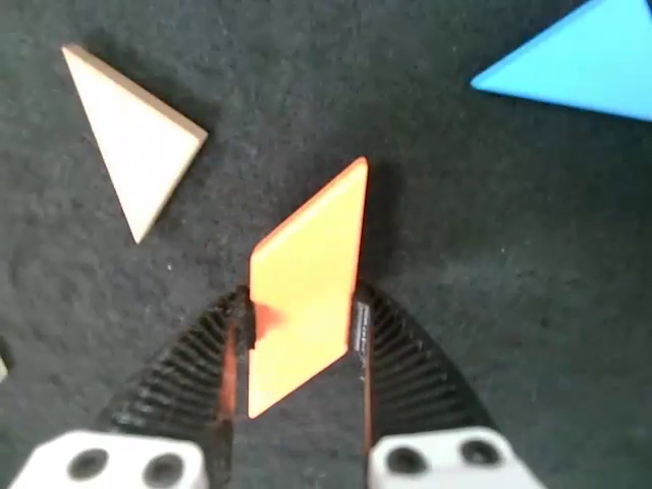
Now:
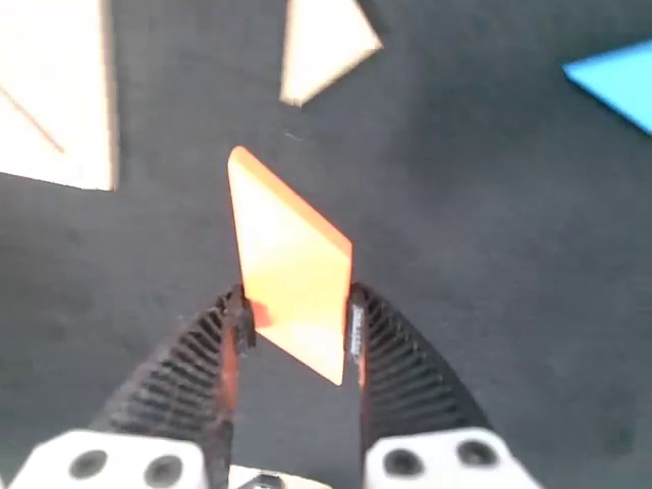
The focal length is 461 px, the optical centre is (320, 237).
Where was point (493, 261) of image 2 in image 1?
[491, 336]
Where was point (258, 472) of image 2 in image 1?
out of view
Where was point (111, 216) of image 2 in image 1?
[29, 406]
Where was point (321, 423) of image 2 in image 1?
out of view
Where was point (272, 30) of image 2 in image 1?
[85, 162]
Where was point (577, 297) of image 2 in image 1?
[631, 349]
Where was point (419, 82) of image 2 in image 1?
[286, 159]
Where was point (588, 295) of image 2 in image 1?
[646, 342]
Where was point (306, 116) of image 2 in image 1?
[173, 242]
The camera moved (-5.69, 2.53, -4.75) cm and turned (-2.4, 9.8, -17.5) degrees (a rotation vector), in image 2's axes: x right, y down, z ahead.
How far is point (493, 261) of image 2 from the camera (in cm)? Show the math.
Same point in image 1: (491, 336)
Lens distortion: small
With the camera's turn undone = (491, 336) rotated by (2.4, -9.8, 17.5) degrees = (374, 345)
Shift in x = 374 − 493 = -119 px
Pixels from centre = 374 − 320 = 54 px
Depth = (focal length × move right − pixels from centre × move ahead) ÷ shift = (461 × (-5.69) − 54 × (-4.75)) ÷ (-119) = (-2623.09 − (-256.5)) ÷ (-119) = -2366.59 ÷ (-119) = 19.9 cm
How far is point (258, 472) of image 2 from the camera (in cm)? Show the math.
Same point in image 1: out of view, so can't triangulate
Estimated depth ≈ 27.0 cm
